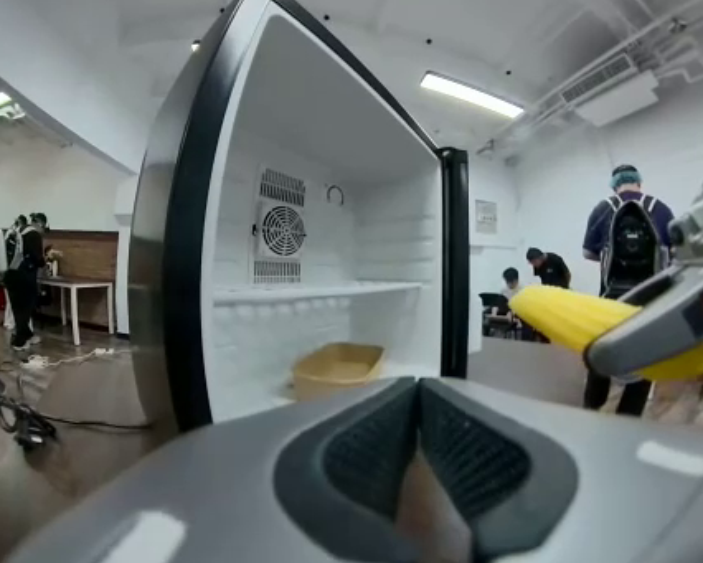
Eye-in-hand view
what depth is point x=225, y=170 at 34 centimetres
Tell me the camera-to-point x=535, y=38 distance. 138 centimetres
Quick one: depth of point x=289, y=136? 36 centimetres
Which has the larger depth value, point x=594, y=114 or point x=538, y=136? point x=538, y=136
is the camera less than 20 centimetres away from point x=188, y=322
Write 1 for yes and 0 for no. 1
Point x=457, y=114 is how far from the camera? 298 centimetres
